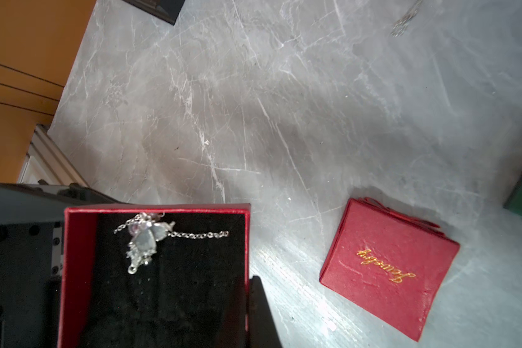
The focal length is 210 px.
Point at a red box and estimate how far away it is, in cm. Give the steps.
Pixel: (391, 254)
Opposite edges: (366, 310), (407, 216)
Size in pixels = √((407 − 366)² + (310 − 216)²) = 103 px
Actual size ≈ 8.9 cm
Depth = focal length × actual size ÷ size in pixels = 210 × 8.9 ÷ 103 = 18.1 cm
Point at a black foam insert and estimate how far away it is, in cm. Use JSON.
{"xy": [155, 312], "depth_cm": 9.8}
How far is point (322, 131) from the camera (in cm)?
23.5
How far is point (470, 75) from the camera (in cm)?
18.6
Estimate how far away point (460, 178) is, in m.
0.19
